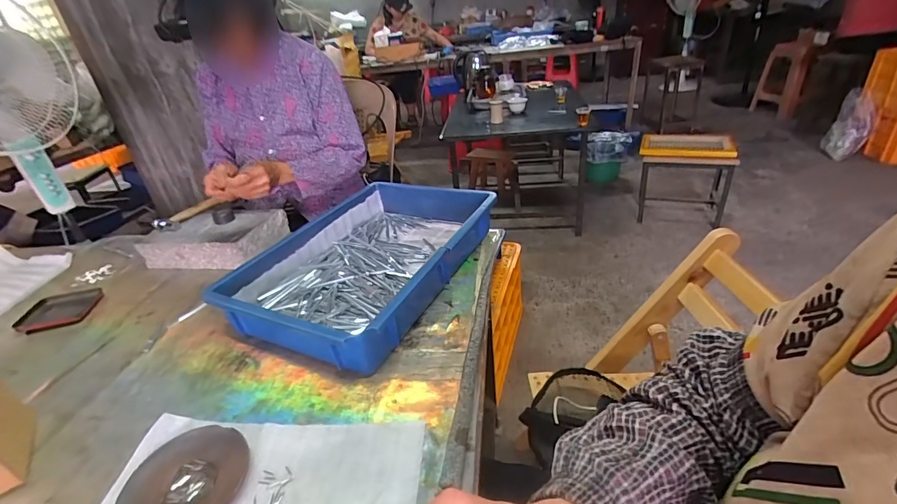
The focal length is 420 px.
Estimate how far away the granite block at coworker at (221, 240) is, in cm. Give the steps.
Endpoints: (133, 245), (284, 237)
True span ≈ 31.0 cm
Apparent span = √((284 - 133)² + (245 - 237)²) = 151 px
Depth = focal length · true span / apparent span = 420 · 31.0 / 151 = 86.2 cm
